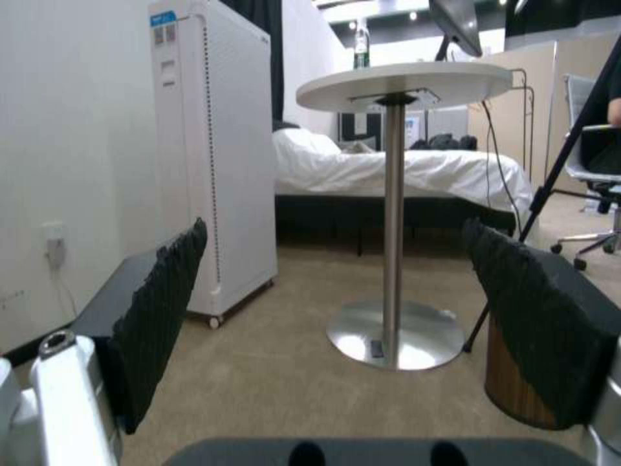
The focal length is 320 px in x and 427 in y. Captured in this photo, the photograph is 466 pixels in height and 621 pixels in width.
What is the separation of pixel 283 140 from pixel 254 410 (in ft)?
6.09

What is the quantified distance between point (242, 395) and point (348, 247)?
1.67 m

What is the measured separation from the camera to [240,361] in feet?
3.82

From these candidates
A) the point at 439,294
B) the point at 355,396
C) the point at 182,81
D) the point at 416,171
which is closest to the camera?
the point at 355,396

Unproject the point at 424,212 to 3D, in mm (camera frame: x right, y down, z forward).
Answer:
(802, -99, 2215)

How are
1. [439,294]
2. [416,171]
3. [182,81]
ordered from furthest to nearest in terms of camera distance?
[416,171], [439,294], [182,81]

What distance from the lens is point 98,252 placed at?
1.47m

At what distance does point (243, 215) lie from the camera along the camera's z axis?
1.51 metres

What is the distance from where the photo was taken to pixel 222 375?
43.14 inches

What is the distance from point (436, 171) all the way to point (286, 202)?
1.12 metres

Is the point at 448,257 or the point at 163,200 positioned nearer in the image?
the point at 163,200

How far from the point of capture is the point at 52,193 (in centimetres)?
128.0

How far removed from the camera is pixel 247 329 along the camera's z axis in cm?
138.5

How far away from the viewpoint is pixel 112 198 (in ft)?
5.04

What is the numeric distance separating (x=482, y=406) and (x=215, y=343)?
965 mm

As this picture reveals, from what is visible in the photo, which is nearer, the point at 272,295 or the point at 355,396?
the point at 355,396

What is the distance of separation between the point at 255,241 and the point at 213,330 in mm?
402

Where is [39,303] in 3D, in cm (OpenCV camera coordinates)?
(-108.0, 21.5, 124.2)

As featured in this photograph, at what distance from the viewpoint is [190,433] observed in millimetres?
858

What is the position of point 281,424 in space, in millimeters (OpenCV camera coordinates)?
(-82, 410, 885)

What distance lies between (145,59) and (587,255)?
296.0 cm

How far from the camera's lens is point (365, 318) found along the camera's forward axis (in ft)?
4.61

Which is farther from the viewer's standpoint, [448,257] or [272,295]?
[448,257]
